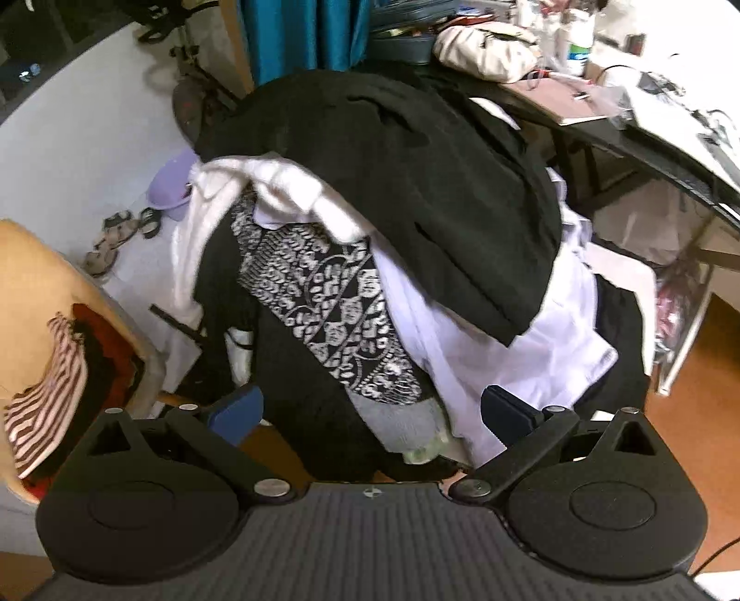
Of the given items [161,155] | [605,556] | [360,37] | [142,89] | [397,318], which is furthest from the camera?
[161,155]

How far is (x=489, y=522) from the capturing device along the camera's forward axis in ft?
0.163

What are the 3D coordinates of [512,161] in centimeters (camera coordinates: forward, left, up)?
(39.1, -18.2, 18.7)

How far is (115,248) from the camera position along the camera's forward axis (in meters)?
1.411

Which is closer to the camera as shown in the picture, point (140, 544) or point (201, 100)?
point (140, 544)

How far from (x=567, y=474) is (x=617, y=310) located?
0.576 m

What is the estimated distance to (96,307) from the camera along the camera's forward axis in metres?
0.537

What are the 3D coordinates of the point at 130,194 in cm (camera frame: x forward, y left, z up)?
(157.5, 141.0, 65.3)

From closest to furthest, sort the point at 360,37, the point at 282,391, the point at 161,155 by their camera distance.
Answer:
the point at 282,391 < the point at 360,37 < the point at 161,155

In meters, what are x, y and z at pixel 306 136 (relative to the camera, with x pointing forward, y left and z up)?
(0.289, 0.060, 0.157)

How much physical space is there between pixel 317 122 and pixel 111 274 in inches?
64.84

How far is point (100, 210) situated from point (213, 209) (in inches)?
66.92

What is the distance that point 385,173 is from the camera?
28.5 centimetres

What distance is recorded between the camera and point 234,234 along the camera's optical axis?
424 mm

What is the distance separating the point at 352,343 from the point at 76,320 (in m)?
0.613

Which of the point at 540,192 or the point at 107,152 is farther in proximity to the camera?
the point at 107,152

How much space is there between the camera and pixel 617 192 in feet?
1.871

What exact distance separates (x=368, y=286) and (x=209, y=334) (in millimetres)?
326

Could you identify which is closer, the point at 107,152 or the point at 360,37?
the point at 360,37

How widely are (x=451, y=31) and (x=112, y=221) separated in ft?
6.110

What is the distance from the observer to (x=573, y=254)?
503 mm

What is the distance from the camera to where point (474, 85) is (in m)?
0.562

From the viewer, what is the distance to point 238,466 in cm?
6.7
